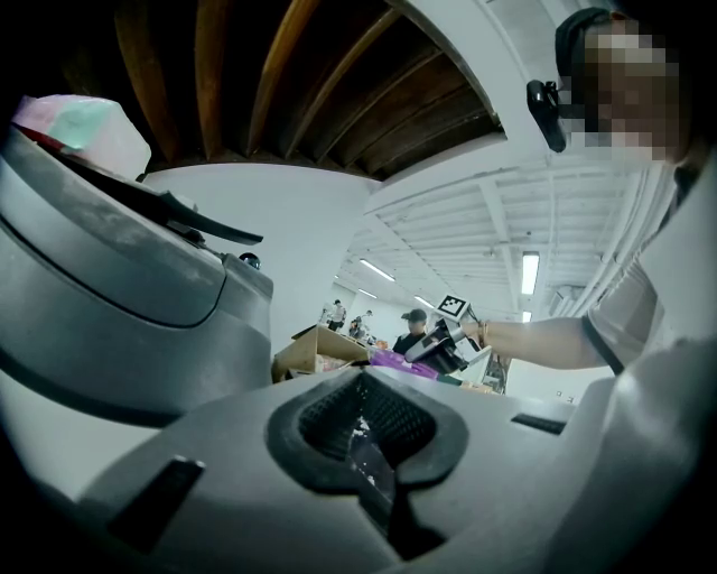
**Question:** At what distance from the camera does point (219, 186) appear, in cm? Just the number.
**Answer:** 85.1

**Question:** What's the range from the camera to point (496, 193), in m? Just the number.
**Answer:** 1.206

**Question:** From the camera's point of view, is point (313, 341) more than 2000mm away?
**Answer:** no

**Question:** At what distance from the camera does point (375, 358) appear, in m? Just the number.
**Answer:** 0.372

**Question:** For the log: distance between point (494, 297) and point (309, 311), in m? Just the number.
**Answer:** 4.136

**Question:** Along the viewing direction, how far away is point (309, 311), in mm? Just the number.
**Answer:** 1428

